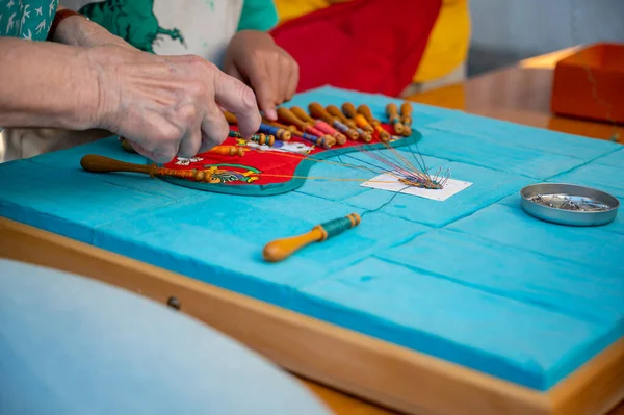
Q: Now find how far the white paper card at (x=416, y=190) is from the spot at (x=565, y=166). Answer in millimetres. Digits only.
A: 161
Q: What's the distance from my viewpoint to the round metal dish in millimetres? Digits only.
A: 980
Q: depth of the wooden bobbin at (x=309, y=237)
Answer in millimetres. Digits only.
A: 886
